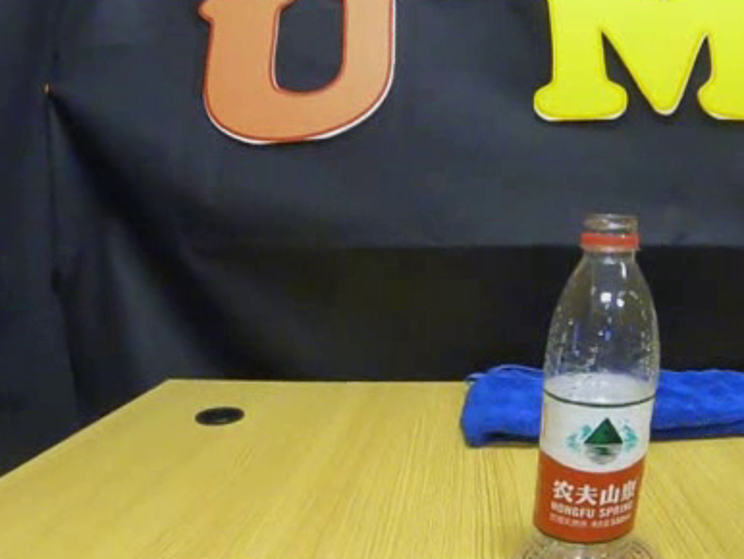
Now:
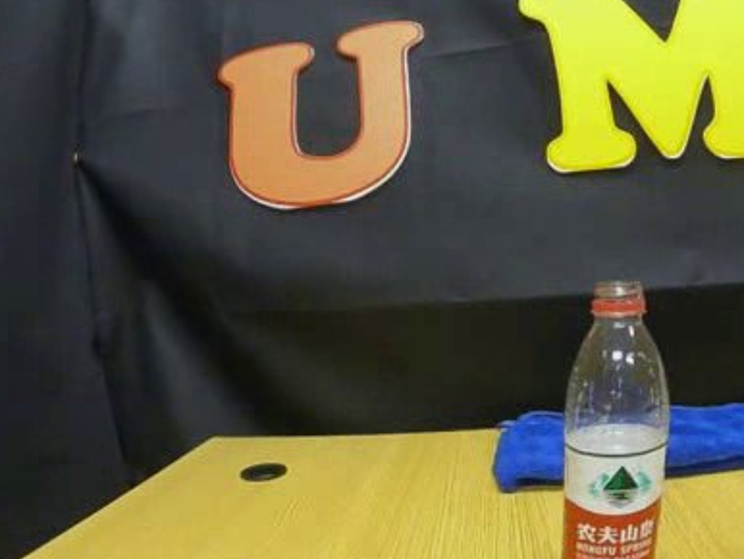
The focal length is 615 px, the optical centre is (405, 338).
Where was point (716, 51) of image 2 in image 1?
[716, 11]
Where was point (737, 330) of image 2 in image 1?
[715, 298]
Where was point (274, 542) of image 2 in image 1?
[225, 492]
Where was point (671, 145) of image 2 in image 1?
[664, 101]
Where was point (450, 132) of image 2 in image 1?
[434, 73]
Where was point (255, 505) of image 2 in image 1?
[208, 452]
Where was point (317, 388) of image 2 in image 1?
[279, 329]
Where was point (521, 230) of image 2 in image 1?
[502, 176]
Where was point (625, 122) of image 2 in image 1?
[617, 74]
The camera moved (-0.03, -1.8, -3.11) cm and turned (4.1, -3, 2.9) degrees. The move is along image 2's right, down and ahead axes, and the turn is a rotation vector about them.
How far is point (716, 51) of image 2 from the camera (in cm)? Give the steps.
Same point in image 1: (716, 11)
Lens distortion: too large to triangulate
Depth by eye: about 60.7 cm
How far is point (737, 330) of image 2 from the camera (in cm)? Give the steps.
Same point in image 1: (715, 298)
Lens distortion: too large to triangulate
Depth by eye: about 65.2 cm
